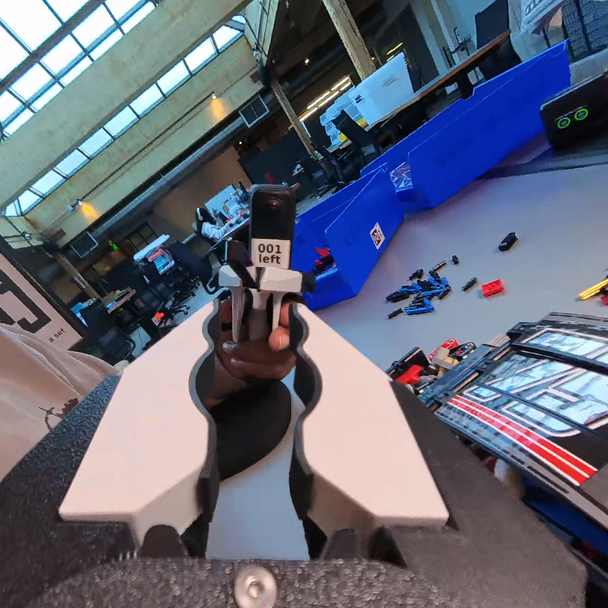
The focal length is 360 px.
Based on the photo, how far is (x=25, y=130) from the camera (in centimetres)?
440.4

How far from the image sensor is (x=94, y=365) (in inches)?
16.56

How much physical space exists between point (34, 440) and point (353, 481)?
29.7 cm

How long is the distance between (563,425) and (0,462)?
31.8 cm

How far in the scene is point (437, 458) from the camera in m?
0.074

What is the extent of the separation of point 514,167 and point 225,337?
0.528m

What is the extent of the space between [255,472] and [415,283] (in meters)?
0.281

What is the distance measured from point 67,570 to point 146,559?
0.012 metres

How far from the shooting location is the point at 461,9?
17.839 ft

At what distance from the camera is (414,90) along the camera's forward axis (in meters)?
4.516

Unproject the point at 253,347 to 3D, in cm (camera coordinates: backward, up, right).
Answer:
(-31.5, -4.2, -4.8)

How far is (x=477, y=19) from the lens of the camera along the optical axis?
373.4 cm

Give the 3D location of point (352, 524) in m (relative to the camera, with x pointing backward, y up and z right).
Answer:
(-0.064, -0.041, 0.008)

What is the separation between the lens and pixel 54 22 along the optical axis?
4.986 m

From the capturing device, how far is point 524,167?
1.921 ft

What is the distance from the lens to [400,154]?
82.9 cm

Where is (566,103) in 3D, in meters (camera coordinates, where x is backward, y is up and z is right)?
(-0.554, 0.254, 0.335)
